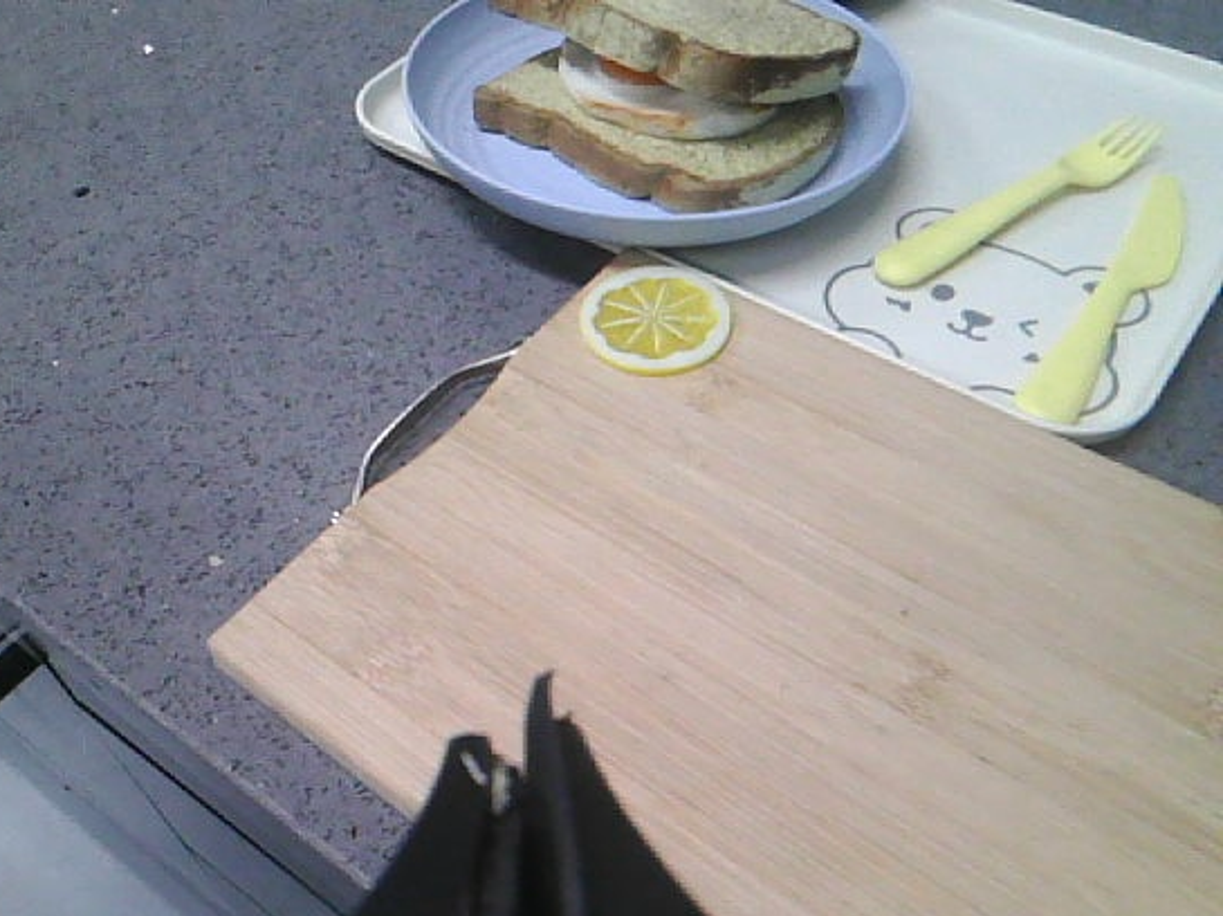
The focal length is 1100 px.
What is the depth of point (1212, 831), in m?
0.299
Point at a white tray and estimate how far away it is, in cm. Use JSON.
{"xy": [1015, 79], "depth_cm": 53.8}
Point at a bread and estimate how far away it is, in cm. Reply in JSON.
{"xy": [746, 169], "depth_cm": 45.7}
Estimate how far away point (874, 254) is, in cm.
46.8
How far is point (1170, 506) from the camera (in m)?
0.365
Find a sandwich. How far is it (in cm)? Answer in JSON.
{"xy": [692, 106], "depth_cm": 46.4}
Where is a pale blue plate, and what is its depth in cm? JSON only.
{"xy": [472, 43], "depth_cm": 54.1}
